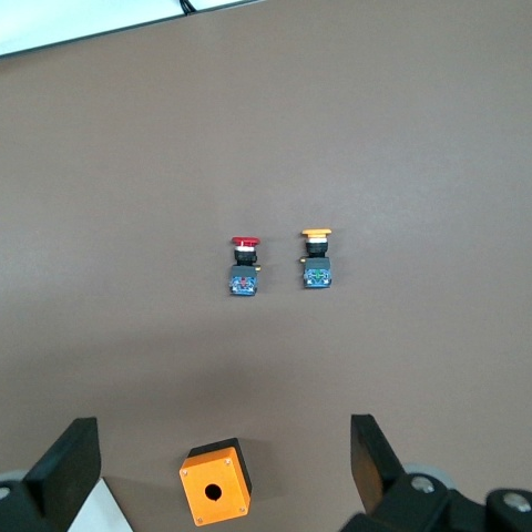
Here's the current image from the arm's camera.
left-right and up-down from the gripper axis to the red-capped button at (244, 266): right by 0.3 cm and up by 1.4 cm
Up/down to aim the fingers at the yellow-capped button at (316, 262) (camera frame): up
the yellow-capped button at (316, 262) z distance from camera: 56.2 cm
L/R offset from the fingertips to the yellow-capped button at (316, 262): right by 9.7 cm
fingertips to the red-capped button at (244, 266) along approach axis: 41.3 cm
